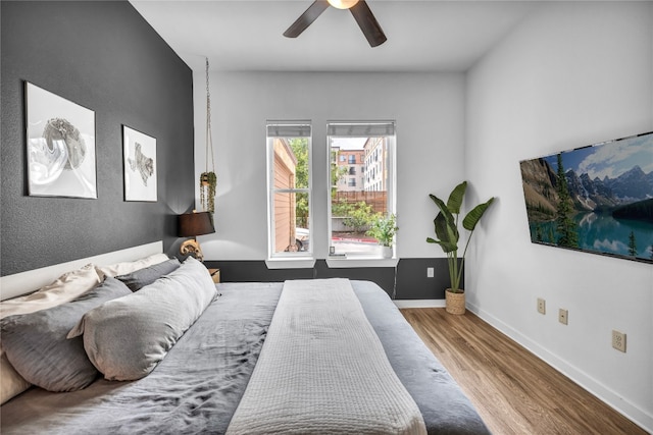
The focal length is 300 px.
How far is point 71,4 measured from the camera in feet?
5.94

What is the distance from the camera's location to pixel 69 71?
5.85 ft

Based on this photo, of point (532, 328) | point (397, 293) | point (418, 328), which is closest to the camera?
point (532, 328)

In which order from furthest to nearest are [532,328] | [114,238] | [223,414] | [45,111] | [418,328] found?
[418,328] > [532,328] > [114,238] > [45,111] > [223,414]

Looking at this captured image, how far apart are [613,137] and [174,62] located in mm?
3789

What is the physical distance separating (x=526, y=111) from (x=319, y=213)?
2.34 metres

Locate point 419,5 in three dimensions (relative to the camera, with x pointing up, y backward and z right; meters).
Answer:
(1.74, -2.47, 0.76)

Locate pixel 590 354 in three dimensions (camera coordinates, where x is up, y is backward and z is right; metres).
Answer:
(-0.95, -2.10, 1.84)

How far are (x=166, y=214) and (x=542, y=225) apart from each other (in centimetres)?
337

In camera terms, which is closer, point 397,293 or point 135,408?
point 135,408

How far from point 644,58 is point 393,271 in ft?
9.13

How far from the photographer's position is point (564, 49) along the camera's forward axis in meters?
2.29

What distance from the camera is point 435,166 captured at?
3.77 metres

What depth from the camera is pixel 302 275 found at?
374 centimetres

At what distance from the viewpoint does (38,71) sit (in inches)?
62.0

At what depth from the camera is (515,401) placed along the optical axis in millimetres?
1987

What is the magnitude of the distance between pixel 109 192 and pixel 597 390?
3620 millimetres

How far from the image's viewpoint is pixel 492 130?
10.6 feet

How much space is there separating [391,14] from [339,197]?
2.00 m

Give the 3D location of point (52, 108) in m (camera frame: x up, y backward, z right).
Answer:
(0.59, -1.63, -1.49)

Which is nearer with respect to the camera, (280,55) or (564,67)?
(564,67)

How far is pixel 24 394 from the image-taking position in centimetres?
111
